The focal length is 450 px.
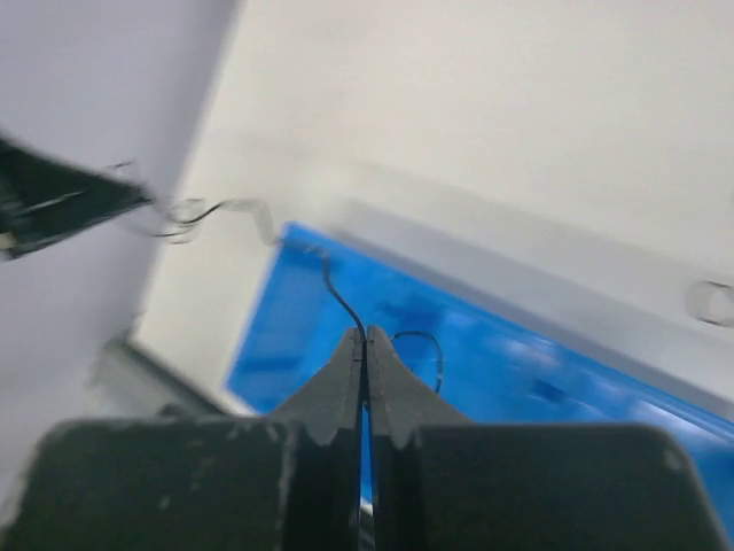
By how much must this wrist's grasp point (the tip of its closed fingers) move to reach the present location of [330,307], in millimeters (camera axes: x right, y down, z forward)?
(-46, 15, 424)

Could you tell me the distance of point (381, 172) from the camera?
22.16 inches

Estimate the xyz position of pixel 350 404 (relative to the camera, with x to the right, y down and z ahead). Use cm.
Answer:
(-0.3, 2.3, 8.5)

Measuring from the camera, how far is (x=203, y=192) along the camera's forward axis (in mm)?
730

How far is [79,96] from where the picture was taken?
0.659 meters

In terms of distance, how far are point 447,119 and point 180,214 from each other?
1.571 feet

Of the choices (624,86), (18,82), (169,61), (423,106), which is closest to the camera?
(624,86)

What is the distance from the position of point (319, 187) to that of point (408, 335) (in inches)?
9.47

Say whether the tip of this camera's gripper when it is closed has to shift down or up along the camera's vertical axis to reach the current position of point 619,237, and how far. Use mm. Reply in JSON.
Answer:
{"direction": "up", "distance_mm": 60}

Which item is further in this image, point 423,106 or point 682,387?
point 423,106

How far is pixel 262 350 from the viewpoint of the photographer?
513 millimetres

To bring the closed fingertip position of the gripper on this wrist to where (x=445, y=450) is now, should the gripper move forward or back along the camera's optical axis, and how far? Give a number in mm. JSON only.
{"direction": "back", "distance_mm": 117}

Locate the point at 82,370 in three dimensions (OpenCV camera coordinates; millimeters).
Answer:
(-518, 160, 802)

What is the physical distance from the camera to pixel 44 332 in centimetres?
72.8

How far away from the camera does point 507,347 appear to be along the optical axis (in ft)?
1.505

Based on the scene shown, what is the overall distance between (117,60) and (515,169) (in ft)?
2.040

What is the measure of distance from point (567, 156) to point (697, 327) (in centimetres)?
19.9

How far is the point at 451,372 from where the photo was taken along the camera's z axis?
486mm

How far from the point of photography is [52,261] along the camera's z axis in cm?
70.2

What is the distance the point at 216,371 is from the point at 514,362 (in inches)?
17.23

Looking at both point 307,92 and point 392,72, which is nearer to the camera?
point 392,72

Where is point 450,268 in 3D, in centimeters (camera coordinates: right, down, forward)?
(9.2, -1.5, 50.3)

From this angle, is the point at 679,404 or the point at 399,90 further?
the point at 399,90

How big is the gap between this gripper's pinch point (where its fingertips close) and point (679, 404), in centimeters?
26.3

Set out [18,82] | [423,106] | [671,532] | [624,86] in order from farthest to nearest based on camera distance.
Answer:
[18,82], [423,106], [624,86], [671,532]

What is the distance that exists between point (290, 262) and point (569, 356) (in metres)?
0.296

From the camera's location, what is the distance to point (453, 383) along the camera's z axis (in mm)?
483
